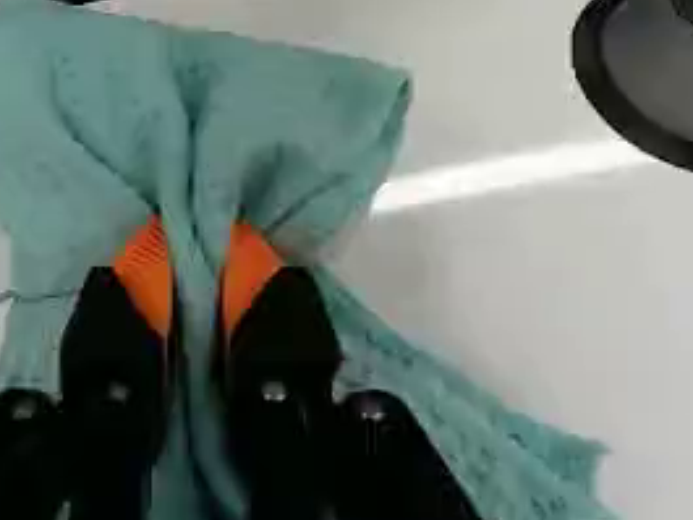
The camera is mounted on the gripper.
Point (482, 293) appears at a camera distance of 22.8 centimetres.
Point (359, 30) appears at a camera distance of 25.2 centimetres.
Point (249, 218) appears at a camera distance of 16.4 centimetres.
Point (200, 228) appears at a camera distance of 14.6 centimetres.
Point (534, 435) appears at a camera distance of 20.0 centimetres.
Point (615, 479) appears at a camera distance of 21.7 centimetres.
